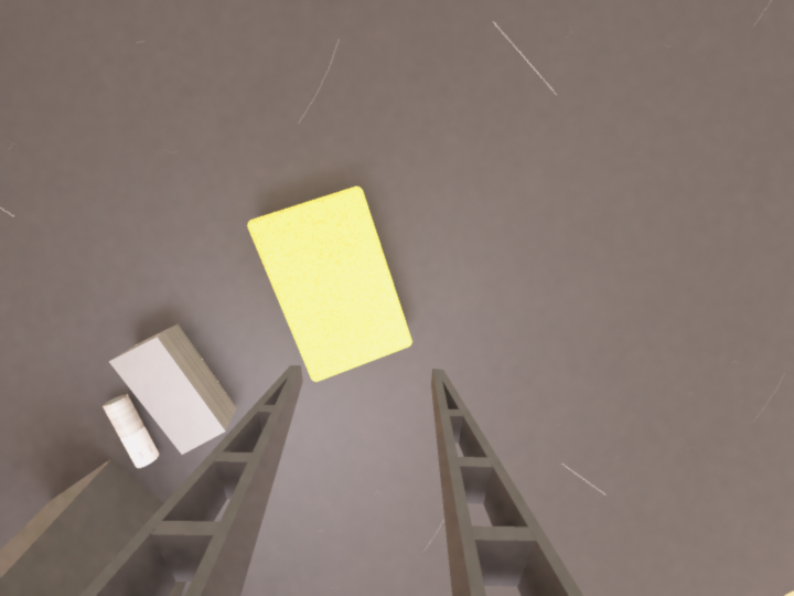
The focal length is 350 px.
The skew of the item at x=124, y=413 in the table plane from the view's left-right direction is 74°.
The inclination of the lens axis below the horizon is 74°.
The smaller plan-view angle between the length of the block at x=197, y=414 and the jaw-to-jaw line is 62°.
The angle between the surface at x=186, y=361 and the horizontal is 90°.
